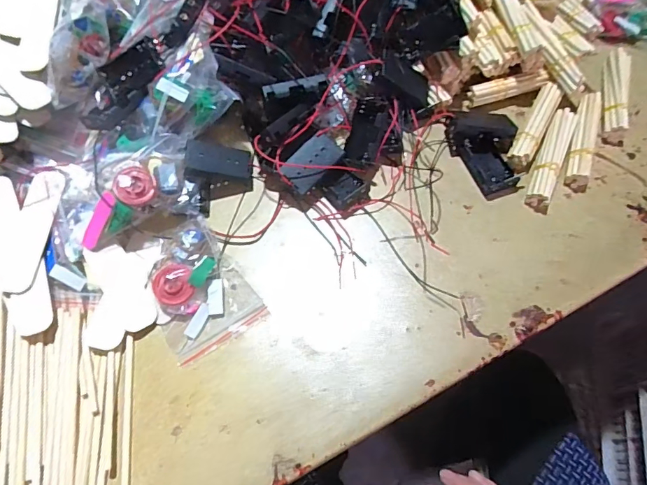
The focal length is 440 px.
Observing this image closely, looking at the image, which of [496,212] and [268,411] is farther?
[496,212]

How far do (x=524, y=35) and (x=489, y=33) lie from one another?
0.032m

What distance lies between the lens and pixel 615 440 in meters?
0.651

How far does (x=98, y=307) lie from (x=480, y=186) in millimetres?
339

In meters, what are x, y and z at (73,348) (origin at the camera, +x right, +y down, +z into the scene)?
(-0.192, 0.082, 0.338)

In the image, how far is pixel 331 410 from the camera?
319mm

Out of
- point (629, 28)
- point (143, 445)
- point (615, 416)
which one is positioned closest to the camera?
point (143, 445)

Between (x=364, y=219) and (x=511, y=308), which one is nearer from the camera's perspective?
(x=511, y=308)

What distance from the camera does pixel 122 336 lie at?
34.6 centimetres

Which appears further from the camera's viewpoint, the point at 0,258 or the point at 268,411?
the point at 0,258

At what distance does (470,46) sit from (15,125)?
1.352 ft

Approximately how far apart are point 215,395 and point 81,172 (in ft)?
0.717

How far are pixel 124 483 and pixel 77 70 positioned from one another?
34.3 cm

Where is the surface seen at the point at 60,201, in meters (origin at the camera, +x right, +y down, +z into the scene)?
(-0.219, -0.034, 0.367)

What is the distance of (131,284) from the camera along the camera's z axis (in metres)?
0.361

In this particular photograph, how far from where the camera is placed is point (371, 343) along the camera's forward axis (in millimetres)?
339

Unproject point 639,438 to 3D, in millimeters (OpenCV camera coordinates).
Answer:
(430, 267, 598)

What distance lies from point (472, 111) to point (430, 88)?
1.87 inches

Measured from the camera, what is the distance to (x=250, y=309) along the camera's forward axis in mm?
356

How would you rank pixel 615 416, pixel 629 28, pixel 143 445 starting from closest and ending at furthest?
pixel 143 445 < pixel 629 28 < pixel 615 416

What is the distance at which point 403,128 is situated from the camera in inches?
16.28

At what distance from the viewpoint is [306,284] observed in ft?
1.195

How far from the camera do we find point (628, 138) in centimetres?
41.4
